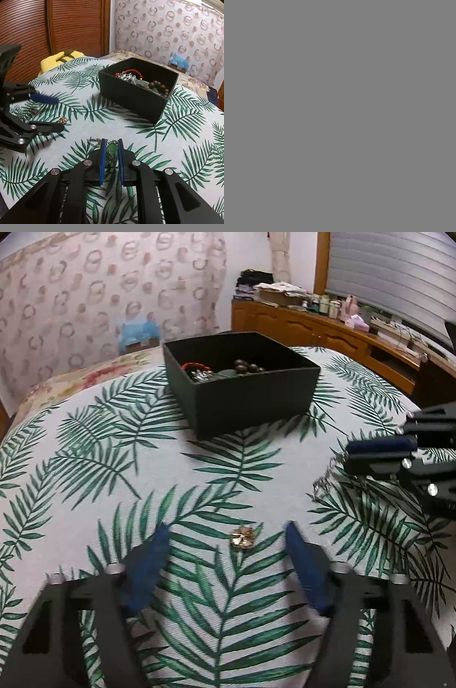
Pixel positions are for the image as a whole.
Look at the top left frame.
[request] Compare the depth of the yellow plush toy at (59, 59) and the black open box at (138, 93). Which is farther?
[reply] yellow plush toy
[request] How far does the surface at (135, 48) lie from the point of view of this shot in meters? Number only.
[reply] 1.843
[request] What's nearer the camera in this picture, the surface at (78, 118) or the surface at (66, 57)?
[reply] surface at (78, 118)
[request] How far is the surface at (161, 154) from me, looking through this camera in meters? Number only.
[reply] 0.133
[request] How far away does the surface at (137, 84) sit from the point where this was shot in meters? Number only.
[reply] 0.225
[request] closer one? the surface at (79, 139) / the surface at (58, 107)
[reply] surface at (79, 139)
[request] dist the yellow plush toy at (59, 59) to the surface at (137, 84) in meters? Number only.
[reply] 0.641
[request] how far is the black open box at (138, 93) from the surface at (66, 57) in real life
Give it in meters. Number only.
[reply] 0.694
